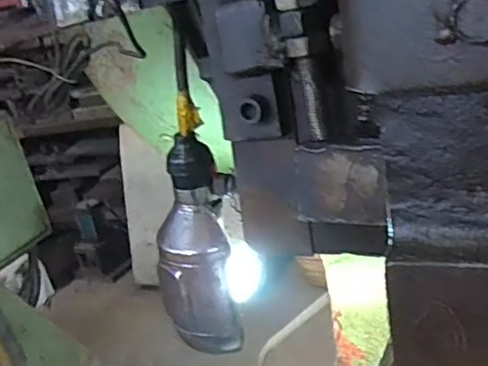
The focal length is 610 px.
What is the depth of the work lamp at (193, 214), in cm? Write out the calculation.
Edges: (179, 92), (216, 354)
Physical size ≈ 22.2 cm
Size in the image = √((216 - 179)² + (354 - 92)²) = 265 px
Distance = focal length · physical size / size in the image = 610 · 22.2 / 265 = 51.1 cm
